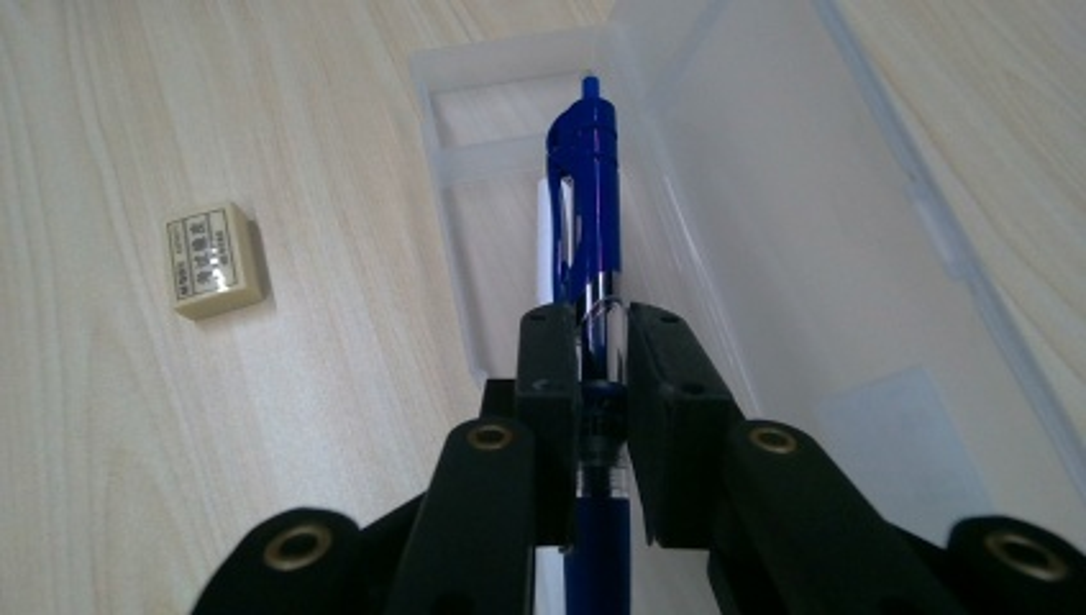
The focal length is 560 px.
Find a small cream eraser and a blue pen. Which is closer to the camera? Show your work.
Small cream eraser: pixel (213, 260), depth ≈ 16.9 cm
Blue pen: pixel (582, 137), depth ≈ 10.3 cm
Comparison: 10.3 < 16.9
Answer: blue pen
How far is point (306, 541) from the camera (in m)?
0.056
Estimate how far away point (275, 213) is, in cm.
19.0
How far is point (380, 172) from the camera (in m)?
0.197
